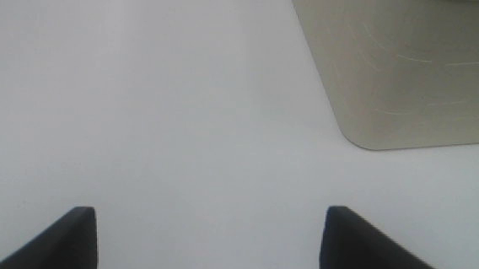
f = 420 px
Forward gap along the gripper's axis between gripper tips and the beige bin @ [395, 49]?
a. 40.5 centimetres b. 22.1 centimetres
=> b
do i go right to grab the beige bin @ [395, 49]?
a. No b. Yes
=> b
